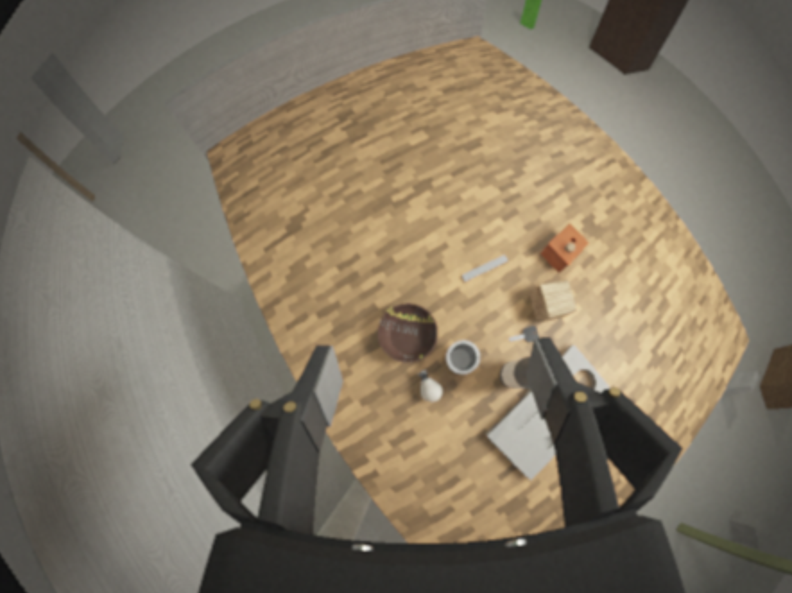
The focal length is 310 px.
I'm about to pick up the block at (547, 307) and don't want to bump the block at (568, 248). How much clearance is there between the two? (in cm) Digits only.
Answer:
3
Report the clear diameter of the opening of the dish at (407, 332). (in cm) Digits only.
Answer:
8
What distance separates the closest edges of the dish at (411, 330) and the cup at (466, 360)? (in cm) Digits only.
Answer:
2
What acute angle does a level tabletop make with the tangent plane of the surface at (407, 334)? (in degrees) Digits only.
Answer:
0
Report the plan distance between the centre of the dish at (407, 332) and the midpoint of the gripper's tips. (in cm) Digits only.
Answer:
7
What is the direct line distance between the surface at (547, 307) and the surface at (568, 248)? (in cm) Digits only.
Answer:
11
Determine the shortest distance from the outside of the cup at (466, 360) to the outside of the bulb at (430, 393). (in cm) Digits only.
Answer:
3
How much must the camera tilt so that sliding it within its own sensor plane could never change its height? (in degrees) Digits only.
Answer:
17
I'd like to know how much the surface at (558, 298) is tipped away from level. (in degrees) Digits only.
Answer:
0
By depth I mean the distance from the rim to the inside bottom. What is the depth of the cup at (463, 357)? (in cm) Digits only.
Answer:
4
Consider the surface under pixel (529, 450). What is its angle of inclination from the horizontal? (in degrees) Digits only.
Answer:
0
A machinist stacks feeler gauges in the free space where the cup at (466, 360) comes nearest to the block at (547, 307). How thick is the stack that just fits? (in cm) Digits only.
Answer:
12
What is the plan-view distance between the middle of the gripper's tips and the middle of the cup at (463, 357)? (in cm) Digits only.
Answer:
6
